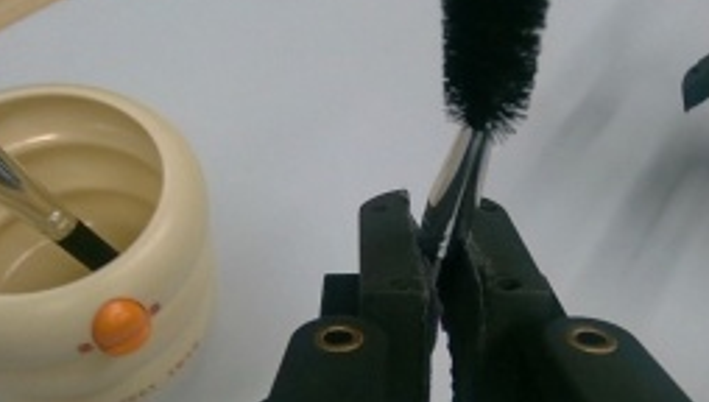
Tell me the distance from the viewpoint to the spot at pixel 20,381.

The depth is 19.6 cm.

Is distance camera to the spot at pixel 96,381 smaller than 50 cm?

yep

State how much farther from the camera the spot at pixel 674,99 is than the spot at pixel 104,138.

Close to 18.2 cm.

